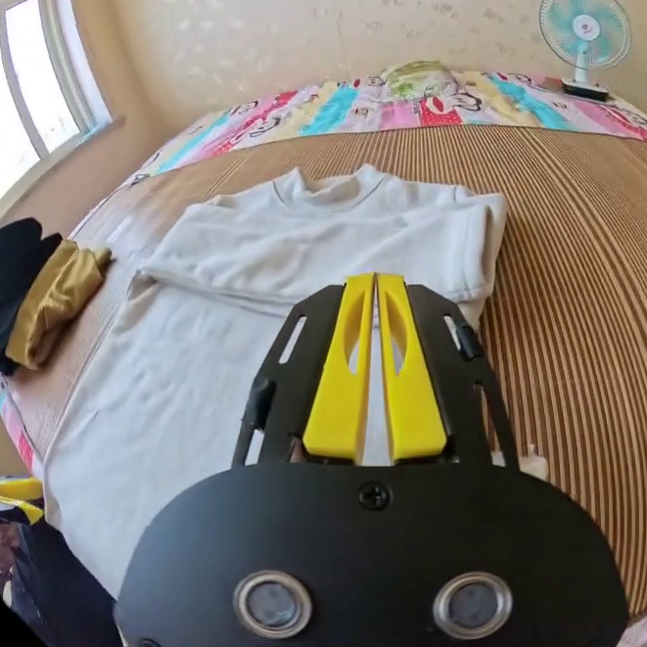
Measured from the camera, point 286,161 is 68.7 centimeters away.
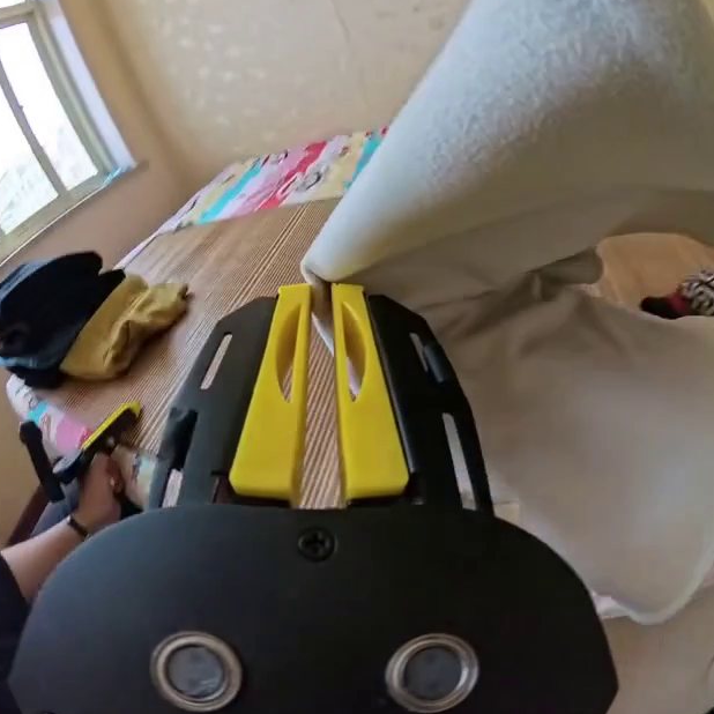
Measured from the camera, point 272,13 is 117.3 centimeters away.
